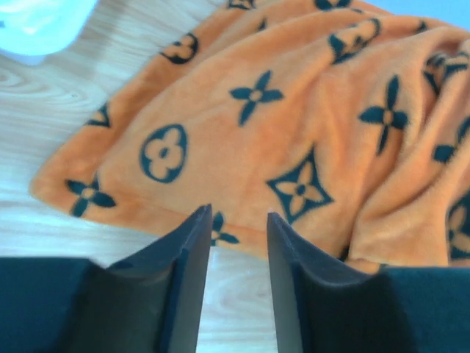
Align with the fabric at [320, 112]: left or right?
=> right
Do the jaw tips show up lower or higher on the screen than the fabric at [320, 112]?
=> lower
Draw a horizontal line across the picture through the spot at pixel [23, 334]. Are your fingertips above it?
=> yes
